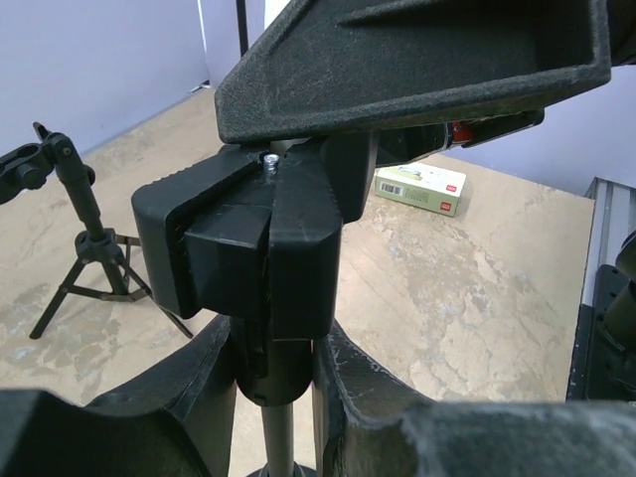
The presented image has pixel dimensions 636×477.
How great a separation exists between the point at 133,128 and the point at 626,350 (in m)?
0.765

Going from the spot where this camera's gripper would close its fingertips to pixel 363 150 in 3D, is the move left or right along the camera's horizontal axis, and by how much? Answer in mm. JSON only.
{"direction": "right", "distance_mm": 27}

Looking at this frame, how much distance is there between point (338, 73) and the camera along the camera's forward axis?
0.094 meters

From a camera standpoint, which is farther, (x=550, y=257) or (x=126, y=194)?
(x=126, y=194)

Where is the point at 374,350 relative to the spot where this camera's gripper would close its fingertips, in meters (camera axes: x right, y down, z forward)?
(0.068, 0.083, 0.272)

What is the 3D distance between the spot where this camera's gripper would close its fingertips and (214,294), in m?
0.062

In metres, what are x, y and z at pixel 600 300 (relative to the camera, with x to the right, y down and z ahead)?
(0.303, 0.067, 0.466)

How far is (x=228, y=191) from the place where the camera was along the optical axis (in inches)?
3.63

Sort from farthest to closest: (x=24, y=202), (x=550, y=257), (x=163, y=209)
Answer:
(x=24, y=202), (x=550, y=257), (x=163, y=209)

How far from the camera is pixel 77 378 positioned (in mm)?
380

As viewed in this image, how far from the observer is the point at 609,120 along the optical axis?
58.6cm

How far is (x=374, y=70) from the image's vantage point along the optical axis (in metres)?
0.094

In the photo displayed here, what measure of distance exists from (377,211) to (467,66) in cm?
48.7

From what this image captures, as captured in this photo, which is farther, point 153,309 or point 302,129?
point 153,309

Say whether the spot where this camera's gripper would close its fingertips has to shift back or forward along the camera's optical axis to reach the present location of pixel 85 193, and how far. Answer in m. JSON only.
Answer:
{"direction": "forward", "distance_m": 0.199}

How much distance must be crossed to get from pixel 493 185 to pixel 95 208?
1.736 feet

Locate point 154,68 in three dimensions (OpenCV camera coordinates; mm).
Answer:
(-297, -309, 762)

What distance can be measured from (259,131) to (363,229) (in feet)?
1.515

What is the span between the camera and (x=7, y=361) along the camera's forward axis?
389 millimetres

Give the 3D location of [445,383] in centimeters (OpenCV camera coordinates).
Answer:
(11.8, 13.3, 39.7)

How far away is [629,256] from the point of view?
367mm

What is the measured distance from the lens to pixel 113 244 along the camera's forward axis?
15.18 inches

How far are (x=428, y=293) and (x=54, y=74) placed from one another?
1.982 feet

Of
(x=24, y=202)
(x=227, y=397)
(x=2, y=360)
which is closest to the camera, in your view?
(x=227, y=397)

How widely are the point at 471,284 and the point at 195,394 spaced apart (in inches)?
18.02

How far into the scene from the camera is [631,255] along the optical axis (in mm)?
365

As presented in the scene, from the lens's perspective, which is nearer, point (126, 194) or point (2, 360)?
point (2, 360)
